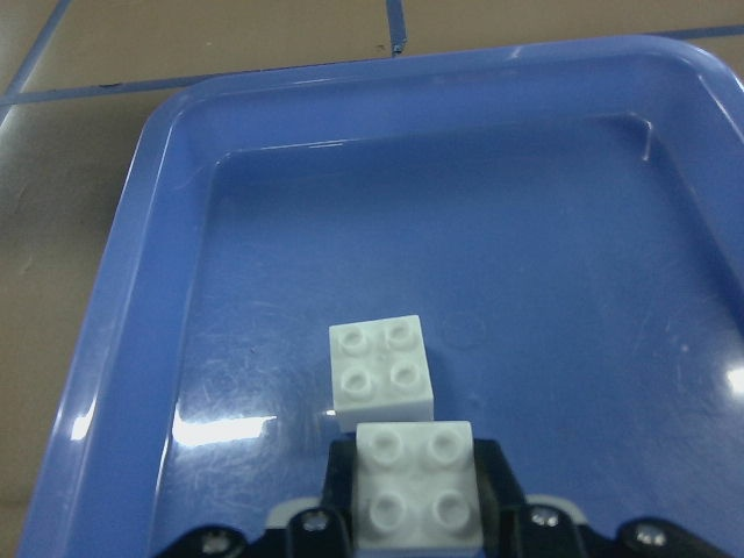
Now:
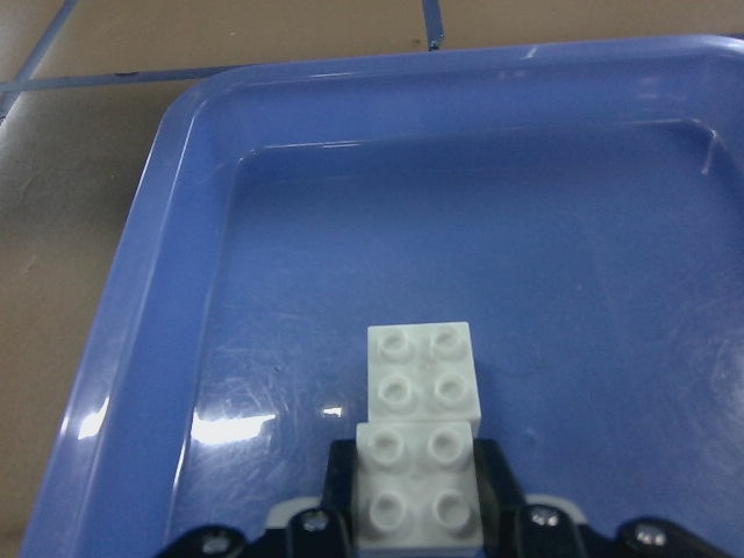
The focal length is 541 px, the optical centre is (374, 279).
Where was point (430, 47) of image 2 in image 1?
[394, 51]
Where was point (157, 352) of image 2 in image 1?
[143, 338]
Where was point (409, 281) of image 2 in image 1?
[371, 269]
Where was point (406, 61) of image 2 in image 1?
[365, 67]
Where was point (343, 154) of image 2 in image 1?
[312, 154]
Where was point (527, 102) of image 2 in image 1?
[478, 102]
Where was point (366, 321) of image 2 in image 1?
[332, 307]
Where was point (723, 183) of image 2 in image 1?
[657, 170]
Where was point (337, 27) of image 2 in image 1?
[307, 34]
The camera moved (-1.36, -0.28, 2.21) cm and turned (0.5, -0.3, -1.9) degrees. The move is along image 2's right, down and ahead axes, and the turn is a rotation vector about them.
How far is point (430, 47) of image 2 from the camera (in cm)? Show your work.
In image 1: (394, 51)
Lens distortion: small
Without the rotation = (394, 51) rotated by (-0.5, 0.3, 1.9) degrees = (404, 57)
Shift in x = 404 - 430 = -26 px
Pixels from centre = 404 - 374 = 30 px
Depth = (focal length × move right - pixels from centre × move ahead) / shift = (541 × (-1.36) - 30 × 2.21) / (-26) = (-735.76 - 66.3) / (-26) = -802.06 / (-26) = 30.8 cm
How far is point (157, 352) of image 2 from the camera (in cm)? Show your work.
In image 1: (143, 338)
Lens distortion: small
Without the rotation = (143, 338) rotated by (-0.5, 0.3, 1.9) degrees = (144, 335)
Shift in y = 335 - 352 = -17 px
Pixels from centre = 335 - 279 = 56 px
Depth = (focal length × move down - pixels from centre × move ahead) / shift = (541 × (-0.28) - 56 × 2.21) / (-17) = (-151.48 - 123.76) / (-17) = -275.24 / (-17) = 16.2 cm
